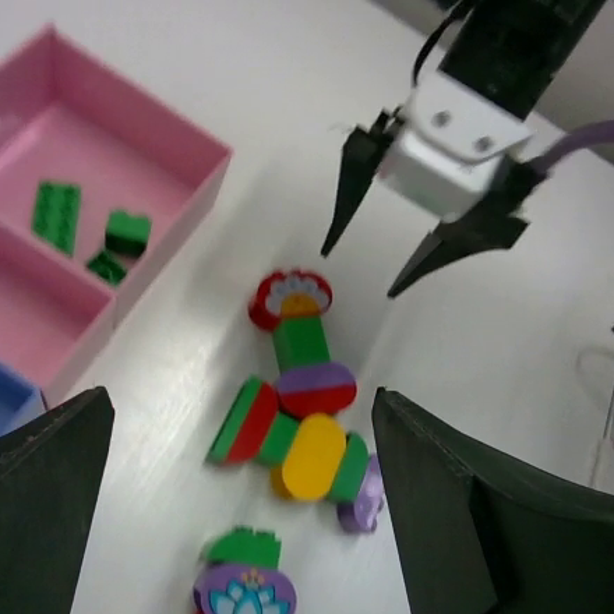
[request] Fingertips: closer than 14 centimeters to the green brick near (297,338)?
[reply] no
